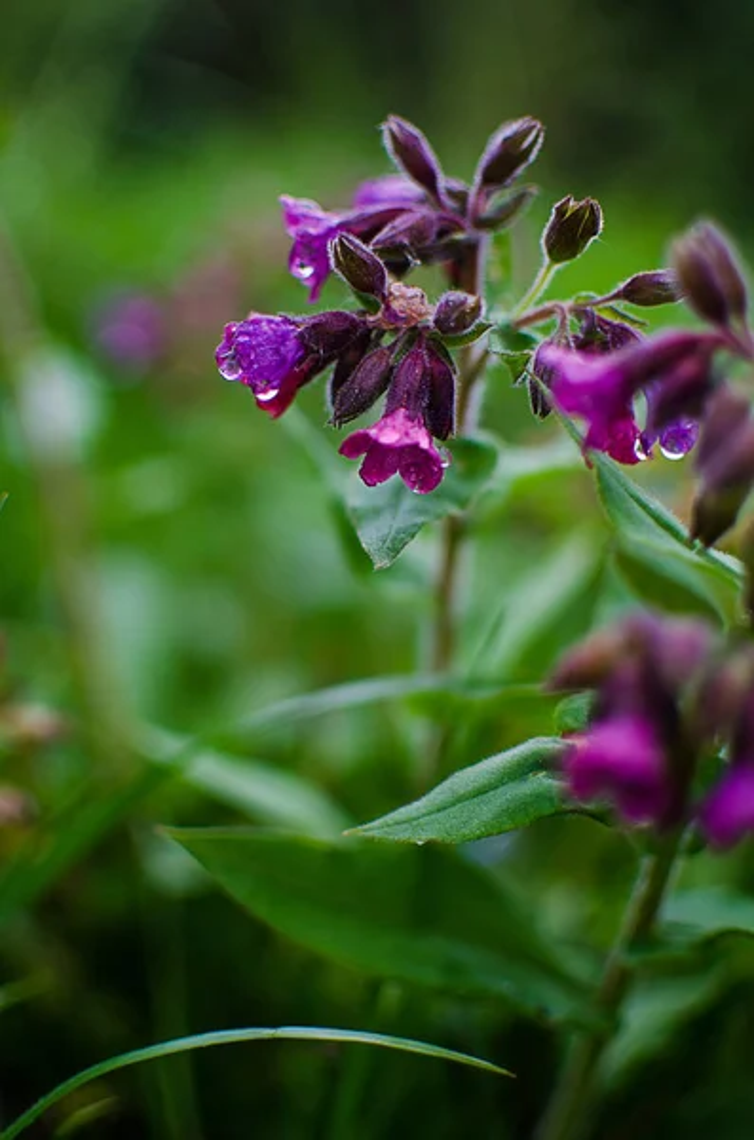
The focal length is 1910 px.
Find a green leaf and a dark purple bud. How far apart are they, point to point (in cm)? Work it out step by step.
Green leaf: at (392, 912), depth ≈ 21.4 cm
Dark purple bud: at (709, 274), depth ≈ 17.2 cm
Difference in the image plane ≈ 7.1 cm
Depth difference = 21.4 − 17.2 = 4.2 cm
Straight-line distance = √(difference in the image plane² + depth difference²) = √(7.1² + 4.2²) = 8.2 cm
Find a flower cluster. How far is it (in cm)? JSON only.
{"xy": [388, 306], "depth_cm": 19.8}
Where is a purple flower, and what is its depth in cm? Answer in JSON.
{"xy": [625, 380], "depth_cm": 17.0}
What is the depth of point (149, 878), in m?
0.265
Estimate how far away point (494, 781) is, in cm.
18.6
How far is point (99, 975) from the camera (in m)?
0.258
